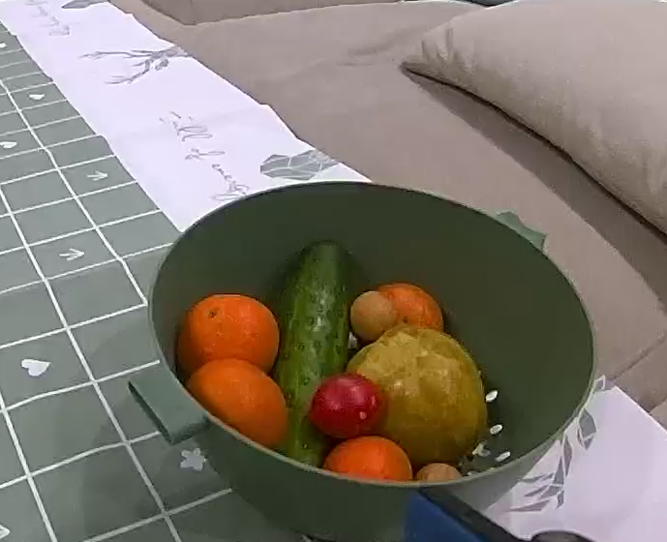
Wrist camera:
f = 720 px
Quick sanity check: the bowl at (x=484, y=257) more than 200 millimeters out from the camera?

yes

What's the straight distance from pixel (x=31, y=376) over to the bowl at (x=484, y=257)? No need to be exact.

Close to 247 millimeters.

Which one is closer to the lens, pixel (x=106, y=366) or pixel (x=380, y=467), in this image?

Pixel (x=380, y=467) sits closer.

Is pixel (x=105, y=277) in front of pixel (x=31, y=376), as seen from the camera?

no

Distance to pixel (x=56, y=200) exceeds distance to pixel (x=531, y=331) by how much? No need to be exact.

That's about 148 millimeters.

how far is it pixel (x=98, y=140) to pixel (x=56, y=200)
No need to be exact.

About 100 millimeters, straight-line.

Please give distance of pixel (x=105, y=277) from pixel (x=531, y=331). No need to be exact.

They're about 252 millimeters apart.

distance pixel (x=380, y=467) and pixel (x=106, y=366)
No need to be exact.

Around 169 millimeters.

